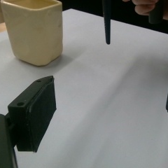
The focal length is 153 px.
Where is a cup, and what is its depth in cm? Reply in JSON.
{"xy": [33, 31], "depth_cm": 25.5}
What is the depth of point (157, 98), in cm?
27.9
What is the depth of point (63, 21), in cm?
50.8
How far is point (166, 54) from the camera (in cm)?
41.3
